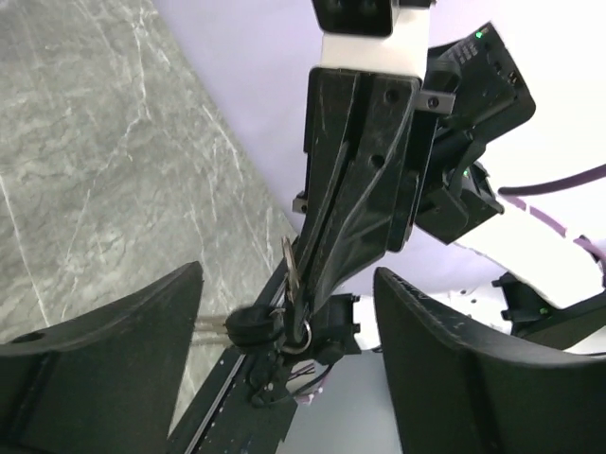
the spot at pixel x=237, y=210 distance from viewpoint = 25.2 in
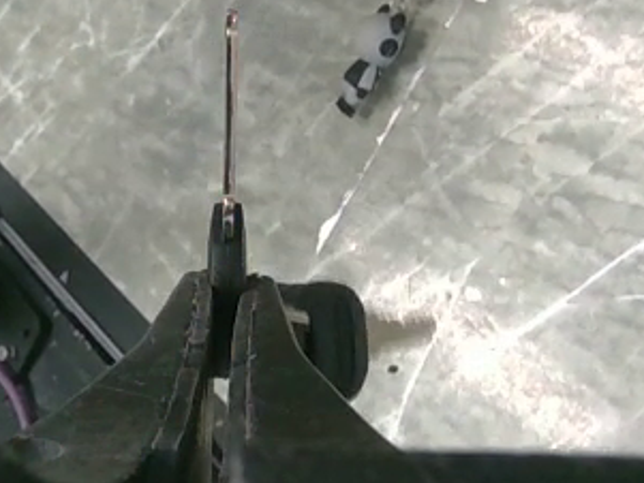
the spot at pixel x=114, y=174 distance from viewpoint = 21.3 in
